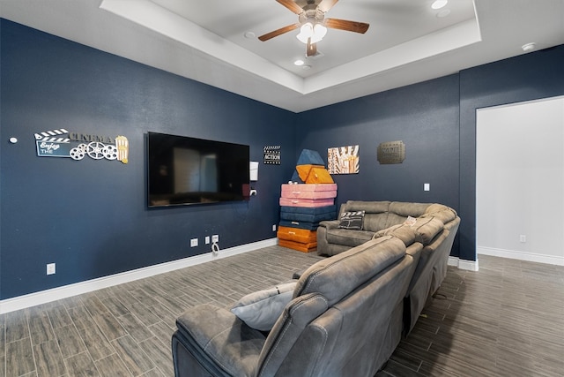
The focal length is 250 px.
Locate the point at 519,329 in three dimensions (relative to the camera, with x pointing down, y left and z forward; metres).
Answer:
(1.29, -2.16, 2.30)

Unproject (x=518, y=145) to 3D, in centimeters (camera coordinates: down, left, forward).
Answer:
(-75, -409, 436)

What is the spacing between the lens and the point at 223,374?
1.06 metres

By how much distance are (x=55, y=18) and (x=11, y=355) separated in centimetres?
317

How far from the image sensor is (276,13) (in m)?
3.03

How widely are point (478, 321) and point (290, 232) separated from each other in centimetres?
324

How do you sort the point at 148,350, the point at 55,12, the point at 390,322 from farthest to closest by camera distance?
the point at 55,12 → the point at 148,350 → the point at 390,322

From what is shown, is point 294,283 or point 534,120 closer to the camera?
point 294,283

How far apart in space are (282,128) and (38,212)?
14.3 feet

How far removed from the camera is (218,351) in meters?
1.11

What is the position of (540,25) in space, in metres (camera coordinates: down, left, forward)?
(-1.78, -2.83, 2.76)

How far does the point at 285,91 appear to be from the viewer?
476 centimetres

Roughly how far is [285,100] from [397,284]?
4.61 m

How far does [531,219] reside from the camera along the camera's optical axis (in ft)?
13.9

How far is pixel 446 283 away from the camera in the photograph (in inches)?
132

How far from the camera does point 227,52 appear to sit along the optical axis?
3.62m

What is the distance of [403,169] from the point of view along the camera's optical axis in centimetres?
463

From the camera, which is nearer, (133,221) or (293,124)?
(133,221)

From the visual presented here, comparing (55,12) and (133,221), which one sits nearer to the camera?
(55,12)

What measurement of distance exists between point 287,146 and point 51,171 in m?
4.20

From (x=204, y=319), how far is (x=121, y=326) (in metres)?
1.70

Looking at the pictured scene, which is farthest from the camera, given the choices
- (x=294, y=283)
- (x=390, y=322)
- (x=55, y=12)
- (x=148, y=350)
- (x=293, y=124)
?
(x=293, y=124)

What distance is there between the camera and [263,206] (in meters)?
5.30
